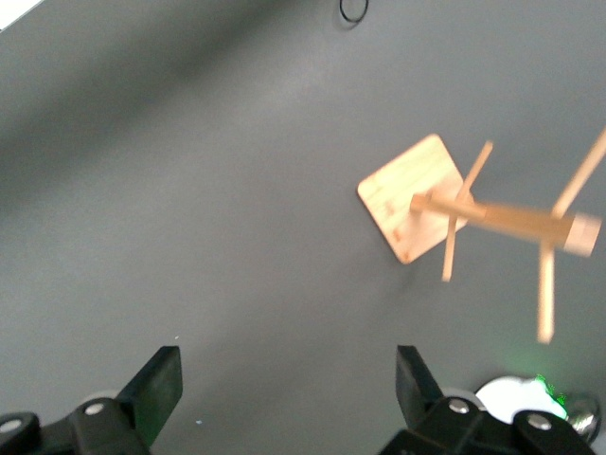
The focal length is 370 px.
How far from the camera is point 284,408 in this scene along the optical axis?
2.131 ft

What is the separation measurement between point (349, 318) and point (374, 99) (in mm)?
368

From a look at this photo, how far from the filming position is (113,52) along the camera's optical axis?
53.5cm

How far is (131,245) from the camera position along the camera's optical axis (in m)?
0.58

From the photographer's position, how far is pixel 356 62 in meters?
0.57

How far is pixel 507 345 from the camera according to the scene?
67.8 centimetres

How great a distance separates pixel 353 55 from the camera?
0.57 m

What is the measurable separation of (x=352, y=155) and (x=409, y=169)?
0.10 metres

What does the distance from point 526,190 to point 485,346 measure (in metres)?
0.29

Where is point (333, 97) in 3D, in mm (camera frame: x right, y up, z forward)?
(45, 208, 578)

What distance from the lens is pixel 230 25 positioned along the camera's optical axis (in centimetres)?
54.6

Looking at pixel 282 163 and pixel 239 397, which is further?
pixel 239 397

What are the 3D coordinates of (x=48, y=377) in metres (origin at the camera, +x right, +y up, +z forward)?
(-0.423, -0.245, 0.597)

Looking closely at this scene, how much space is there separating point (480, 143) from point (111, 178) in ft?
1.97

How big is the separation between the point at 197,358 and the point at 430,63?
62.0cm

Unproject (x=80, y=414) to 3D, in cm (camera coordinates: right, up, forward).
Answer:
(-6.4, -5.3, 10.3)

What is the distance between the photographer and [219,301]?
60.9cm

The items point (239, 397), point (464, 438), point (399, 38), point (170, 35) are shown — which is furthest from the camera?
point (239, 397)

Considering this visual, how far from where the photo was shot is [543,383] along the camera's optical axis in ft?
2.24

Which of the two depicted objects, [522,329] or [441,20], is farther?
[522,329]

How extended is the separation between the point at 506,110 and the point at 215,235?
0.53 m

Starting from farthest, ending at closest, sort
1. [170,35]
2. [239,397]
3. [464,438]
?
1. [239,397]
2. [170,35]
3. [464,438]

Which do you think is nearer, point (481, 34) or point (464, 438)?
point (464, 438)
